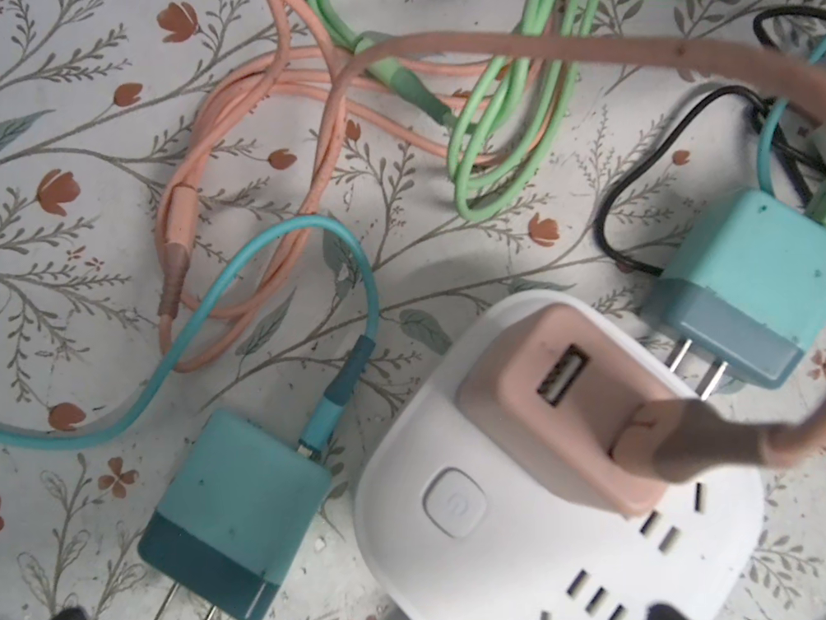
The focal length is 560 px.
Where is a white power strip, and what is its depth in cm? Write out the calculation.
Pixel: (524, 578)
Edge pixels: (413, 398), (664, 602)
Apparent size = √((664 − 413)² + (602 − 398)²) = 323 px
True size ≈ 8.5 cm
Depth = focal length × true size ÷ apparent size = 560 × 8.5 ÷ 323 = 14.7 cm
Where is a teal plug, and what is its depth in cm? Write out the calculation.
Pixel: (244, 496)
Edge pixels: (171, 482), (297, 550)
Apparent size = √((297 − 171)² + (550 − 482)²) = 143 px
True size ≈ 4.0 cm
Depth = focal length × true size ÷ apparent size = 560 × 4.0 ÷ 143 = 15.7 cm
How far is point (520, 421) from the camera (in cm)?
11.3
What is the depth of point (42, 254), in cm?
19.5
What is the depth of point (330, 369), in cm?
19.0
